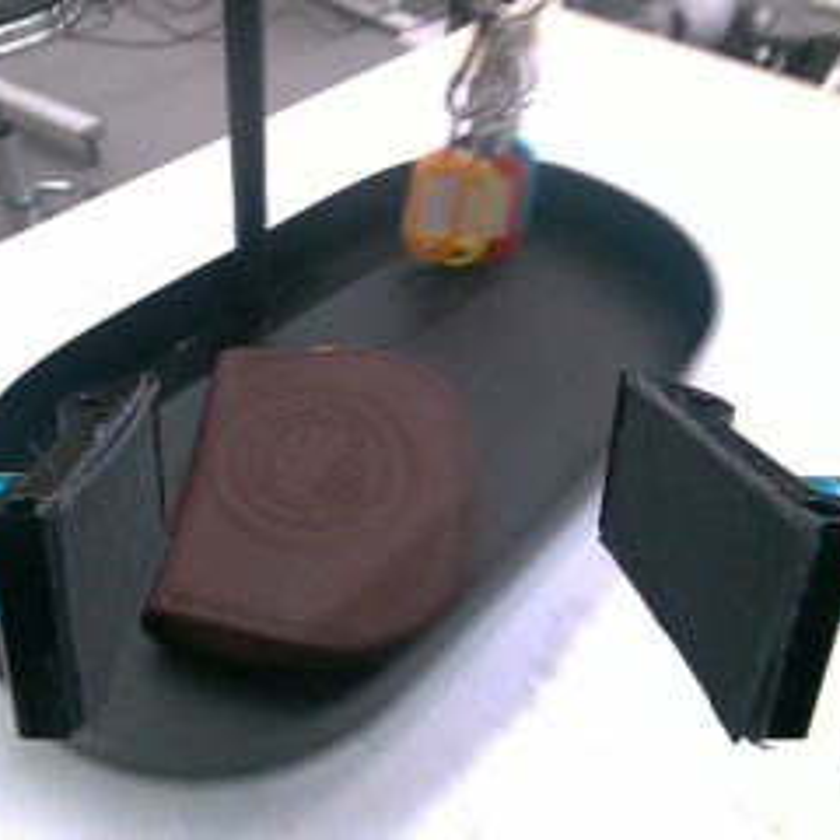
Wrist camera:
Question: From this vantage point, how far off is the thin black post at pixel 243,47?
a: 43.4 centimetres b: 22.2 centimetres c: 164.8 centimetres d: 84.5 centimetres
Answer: b

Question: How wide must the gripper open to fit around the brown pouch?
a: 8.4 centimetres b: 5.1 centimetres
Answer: a

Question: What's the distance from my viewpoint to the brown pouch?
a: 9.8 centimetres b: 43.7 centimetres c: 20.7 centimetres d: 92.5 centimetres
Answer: c

